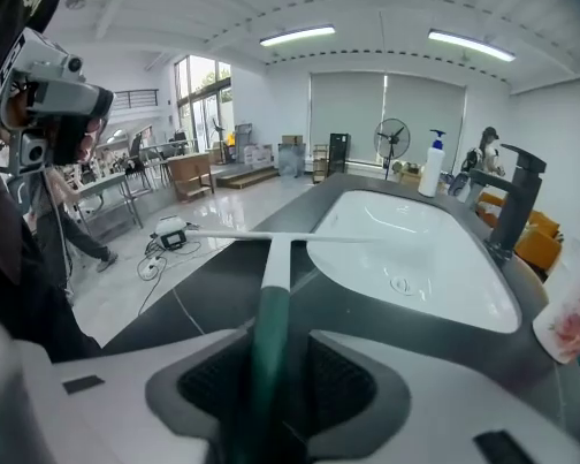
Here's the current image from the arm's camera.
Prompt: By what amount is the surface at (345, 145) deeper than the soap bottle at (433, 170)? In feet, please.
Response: ~10 ft

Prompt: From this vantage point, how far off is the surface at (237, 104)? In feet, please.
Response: ~14 ft

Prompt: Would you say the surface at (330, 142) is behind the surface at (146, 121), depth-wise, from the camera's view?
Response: No

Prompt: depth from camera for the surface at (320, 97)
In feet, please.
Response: ~12 ft

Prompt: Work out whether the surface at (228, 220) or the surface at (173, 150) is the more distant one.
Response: The surface at (173, 150)

